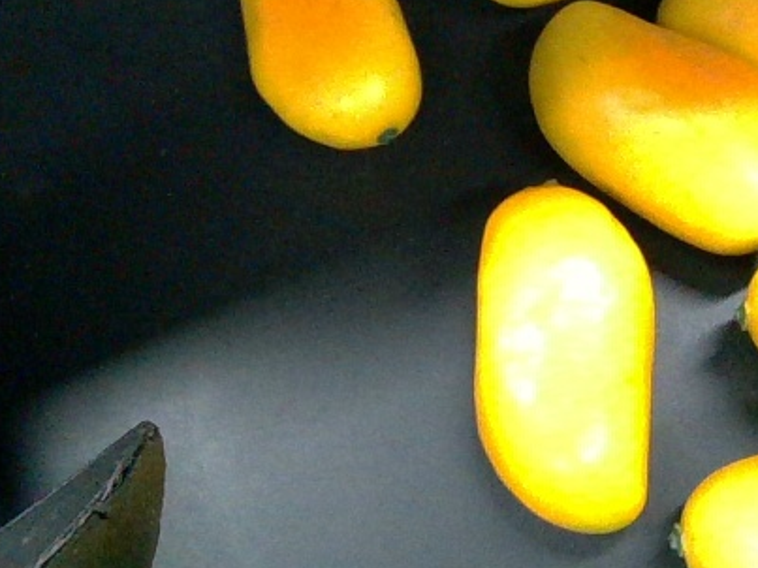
In this image, is the bright yellow mango near [563, 358] less than 82 mm from the tips of the fingers? It may not be in the frame, in which case answer "unknown".
no
Find an orange-yellow mango. Give the pixel, then the depth in millimeters. It may not be in the frame, in which case answer "unknown".
[668, 117], 256 mm
